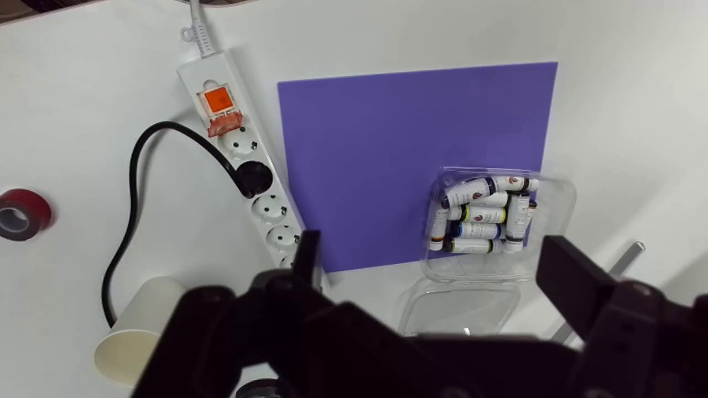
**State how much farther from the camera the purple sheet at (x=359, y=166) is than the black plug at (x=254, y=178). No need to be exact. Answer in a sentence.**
The purple sheet at (x=359, y=166) is farther by 68 millimeters.

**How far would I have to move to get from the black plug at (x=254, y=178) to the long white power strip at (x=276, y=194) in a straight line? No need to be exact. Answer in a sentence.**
The distance is about 37 millimeters.

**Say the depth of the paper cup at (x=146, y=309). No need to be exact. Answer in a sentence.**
The paper cup at (x=146, y=309) sits about 450 millimeters away.

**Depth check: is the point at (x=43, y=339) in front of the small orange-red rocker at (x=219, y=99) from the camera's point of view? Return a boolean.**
false

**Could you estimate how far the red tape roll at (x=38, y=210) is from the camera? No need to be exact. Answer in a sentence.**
It's about 435 millimeters away.

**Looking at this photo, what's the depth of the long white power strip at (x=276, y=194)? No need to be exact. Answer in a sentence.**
I'd estimate 453 millimeters.

